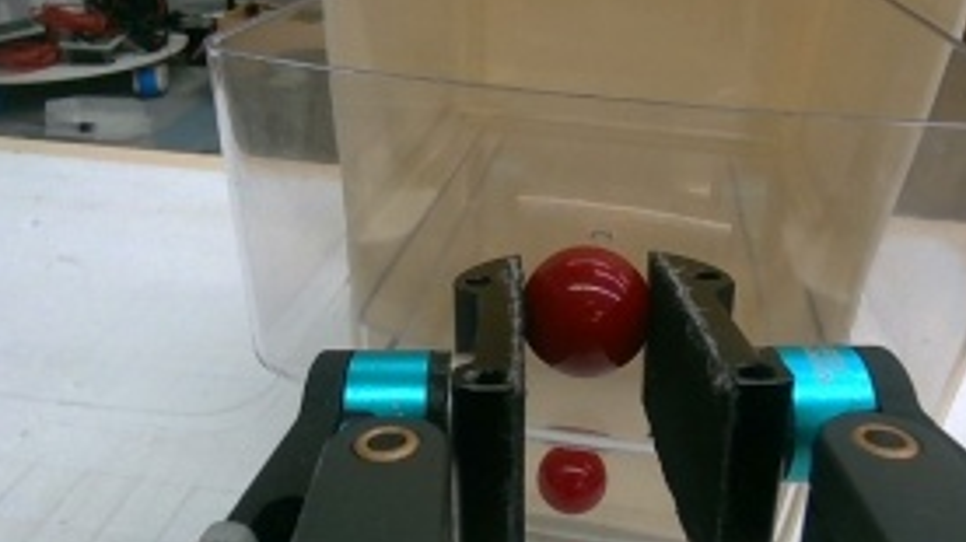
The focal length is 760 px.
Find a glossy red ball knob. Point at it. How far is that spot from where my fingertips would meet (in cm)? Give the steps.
Where the fingertips would meet: pixel (566, 337), depth ≈ 11.2 cm
Glossy red ball knob: pixel (572, 470), depth ≈ 18.2 cm
Ahead = object depth - fingertip depth = 18.2 - 11.2 = 7.0 cm
Right of the fingertips ≈ 0.7 cm
Down from the fingertips ≈ 3.6 cm
Total distance = √(ahead² + right² + down²) = √(7.0² + 0.7² + 3.6²) = 7.9 cm
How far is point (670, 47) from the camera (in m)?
0.280
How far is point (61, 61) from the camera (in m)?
2.489
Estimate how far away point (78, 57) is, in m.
2.510
